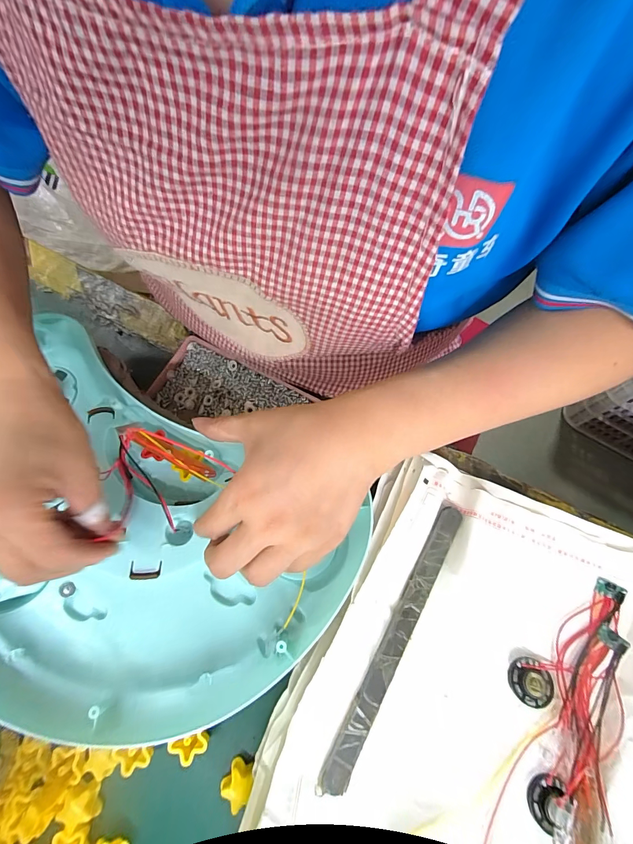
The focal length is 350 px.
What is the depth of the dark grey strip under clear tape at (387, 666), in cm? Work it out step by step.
Edge pixels: (452, 504), (326, 795)
True size ≈ 23.0 cm
Size in the image = sqrt((452 - 326)^2 + (795 - 504)^2) = 317 px
Depth = focal length * true size / size in the image = 350 * 23.0 / 317 = 25.4 cm
